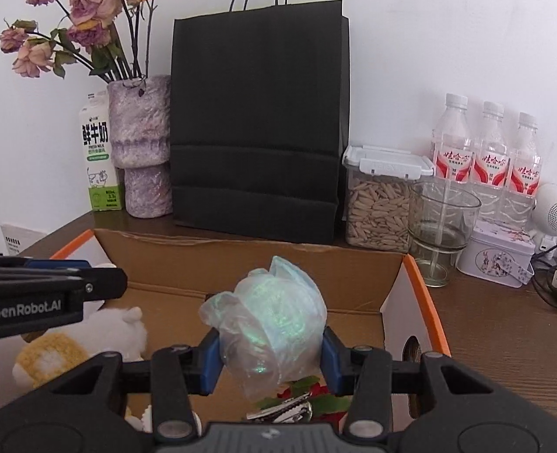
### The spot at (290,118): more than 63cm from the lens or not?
no

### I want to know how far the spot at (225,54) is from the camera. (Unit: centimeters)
about 39.5cm

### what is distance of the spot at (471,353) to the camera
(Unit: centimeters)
about 24.9cm

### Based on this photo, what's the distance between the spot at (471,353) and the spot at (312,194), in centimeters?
about 27.2cm

